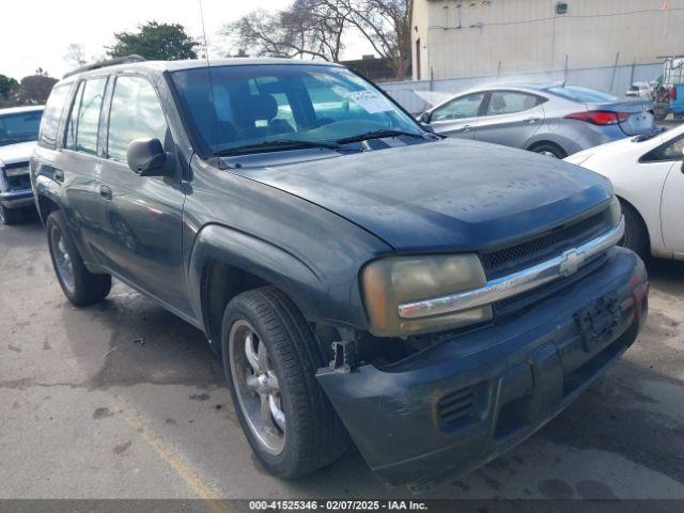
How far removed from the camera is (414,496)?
2.62 meters

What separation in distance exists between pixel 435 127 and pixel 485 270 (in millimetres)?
7335

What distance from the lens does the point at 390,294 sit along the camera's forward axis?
6.93ft

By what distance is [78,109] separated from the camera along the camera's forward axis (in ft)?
14.8

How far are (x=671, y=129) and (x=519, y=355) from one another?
3.59 m

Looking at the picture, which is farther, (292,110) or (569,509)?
(292,110)

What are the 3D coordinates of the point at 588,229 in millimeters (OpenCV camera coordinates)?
(1106, -122, 2723)

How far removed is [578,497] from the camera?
8.30ft

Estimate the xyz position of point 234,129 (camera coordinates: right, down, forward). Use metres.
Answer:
(-0.58, -0.69, 3.29)

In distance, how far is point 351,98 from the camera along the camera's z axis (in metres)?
3.88

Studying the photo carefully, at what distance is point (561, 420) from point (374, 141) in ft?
5.86

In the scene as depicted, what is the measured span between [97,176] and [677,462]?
3.63 metres

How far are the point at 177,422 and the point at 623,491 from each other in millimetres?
2250

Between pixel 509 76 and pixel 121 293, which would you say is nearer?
pixel 121 293

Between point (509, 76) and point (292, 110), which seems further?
point (509, 76)

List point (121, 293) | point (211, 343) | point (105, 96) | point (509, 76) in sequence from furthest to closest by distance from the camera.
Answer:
point (509, 76) → point (121, 293) → point (105, 96) → point (211, 343)

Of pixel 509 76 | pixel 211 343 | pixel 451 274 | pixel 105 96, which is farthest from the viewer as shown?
pixel 509 76

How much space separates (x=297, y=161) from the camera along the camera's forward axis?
3006mm

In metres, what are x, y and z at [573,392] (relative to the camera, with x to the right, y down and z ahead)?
(0.93, 0.55, 2.44)

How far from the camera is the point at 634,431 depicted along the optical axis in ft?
9.63

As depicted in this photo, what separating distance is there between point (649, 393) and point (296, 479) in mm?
1946

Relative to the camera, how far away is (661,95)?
17750mm

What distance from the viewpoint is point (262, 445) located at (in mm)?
2838
